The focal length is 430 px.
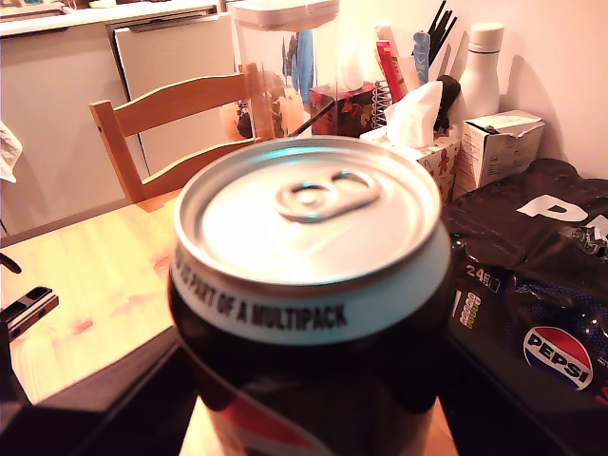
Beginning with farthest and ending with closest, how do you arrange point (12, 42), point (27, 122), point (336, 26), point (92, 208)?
point (92, 208) → point (27, 122) → point (12, 42) → point (336, 26)

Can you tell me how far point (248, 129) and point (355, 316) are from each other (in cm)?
104.4

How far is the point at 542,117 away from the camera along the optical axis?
0.599 m

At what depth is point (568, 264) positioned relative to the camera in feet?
1.284

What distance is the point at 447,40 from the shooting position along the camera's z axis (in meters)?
0.684

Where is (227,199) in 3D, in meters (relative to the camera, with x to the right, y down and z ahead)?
(-0.018, -0.007, 0.092)

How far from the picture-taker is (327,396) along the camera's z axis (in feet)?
0.245

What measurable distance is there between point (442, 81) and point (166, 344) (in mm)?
599

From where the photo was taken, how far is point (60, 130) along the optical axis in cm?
174.5

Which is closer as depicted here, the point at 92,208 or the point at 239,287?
the point at 239,287

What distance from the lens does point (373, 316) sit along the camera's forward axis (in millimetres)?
71

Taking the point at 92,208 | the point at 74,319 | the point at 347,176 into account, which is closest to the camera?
the point at 347,176

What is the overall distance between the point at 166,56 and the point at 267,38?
1274 mm

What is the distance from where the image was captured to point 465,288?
17.09 inches

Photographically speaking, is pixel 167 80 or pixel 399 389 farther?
pixel 167 80

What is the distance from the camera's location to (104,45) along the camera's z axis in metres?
1.678

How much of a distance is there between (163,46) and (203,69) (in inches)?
7.29

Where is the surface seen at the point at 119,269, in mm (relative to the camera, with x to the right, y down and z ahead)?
(-273, 56, 616)

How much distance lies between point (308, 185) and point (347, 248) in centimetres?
2.3

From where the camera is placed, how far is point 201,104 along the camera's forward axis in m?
0.834

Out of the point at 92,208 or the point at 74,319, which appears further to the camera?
the point at 92,208

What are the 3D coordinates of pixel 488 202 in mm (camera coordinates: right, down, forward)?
(202, -31, 490)

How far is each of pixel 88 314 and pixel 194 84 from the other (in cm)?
46.4
